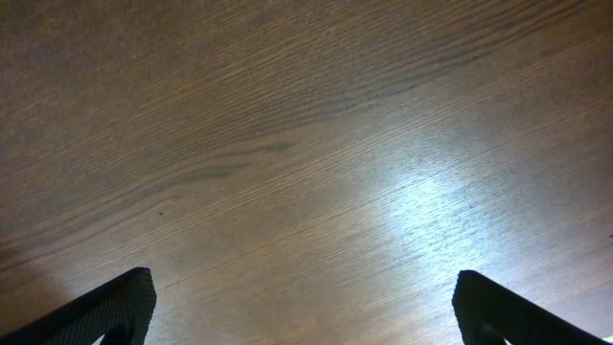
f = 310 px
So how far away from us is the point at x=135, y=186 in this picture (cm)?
24.3 cm.

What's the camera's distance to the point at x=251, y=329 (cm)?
30.6 cm.

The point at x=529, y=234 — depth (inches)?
11.8 in.

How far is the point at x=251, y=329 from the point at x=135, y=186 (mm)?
177 mm.

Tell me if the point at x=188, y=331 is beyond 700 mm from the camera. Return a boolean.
False

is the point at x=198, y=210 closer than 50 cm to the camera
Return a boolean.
True

